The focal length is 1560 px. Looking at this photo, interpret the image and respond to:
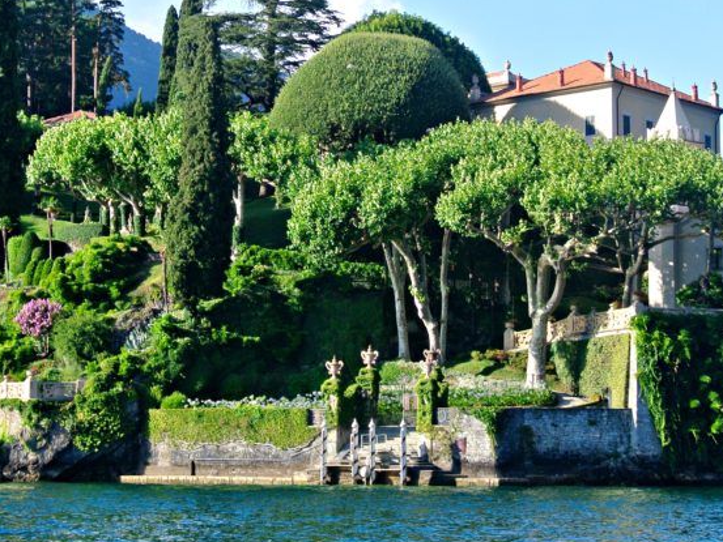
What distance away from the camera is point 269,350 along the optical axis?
6365cm

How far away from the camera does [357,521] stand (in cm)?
4066

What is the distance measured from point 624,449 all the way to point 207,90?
2264cm

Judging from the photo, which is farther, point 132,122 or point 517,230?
point 132,122

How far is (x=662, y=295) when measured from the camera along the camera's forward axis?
6732 cm

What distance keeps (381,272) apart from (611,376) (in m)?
12.1

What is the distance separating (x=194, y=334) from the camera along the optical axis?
61415 millimetres

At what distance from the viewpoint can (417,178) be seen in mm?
62499

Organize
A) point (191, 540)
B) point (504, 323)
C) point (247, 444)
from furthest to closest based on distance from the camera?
point (504, 323) > point (247, 444) > point (191, 540)

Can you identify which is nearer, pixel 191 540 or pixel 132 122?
pixel 191 540

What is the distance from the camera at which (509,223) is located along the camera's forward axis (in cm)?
6394

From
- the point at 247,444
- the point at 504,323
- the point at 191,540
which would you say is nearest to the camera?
the point at 191,540

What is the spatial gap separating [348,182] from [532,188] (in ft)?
26.8

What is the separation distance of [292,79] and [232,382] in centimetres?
2005

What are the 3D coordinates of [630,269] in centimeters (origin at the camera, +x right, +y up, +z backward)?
(1087, 5, -6269)

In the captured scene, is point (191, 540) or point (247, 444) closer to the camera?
point (191, 540)

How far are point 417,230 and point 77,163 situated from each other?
1774 centimetres

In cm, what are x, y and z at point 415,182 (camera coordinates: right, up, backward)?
(215, 357, -6235)

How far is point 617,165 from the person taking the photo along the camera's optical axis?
60386 mm

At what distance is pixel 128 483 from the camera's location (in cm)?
5670

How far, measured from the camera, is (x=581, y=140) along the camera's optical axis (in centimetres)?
6588

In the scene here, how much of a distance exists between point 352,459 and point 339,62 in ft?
85.0

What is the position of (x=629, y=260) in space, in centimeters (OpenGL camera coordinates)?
(1179, 46, -6829)
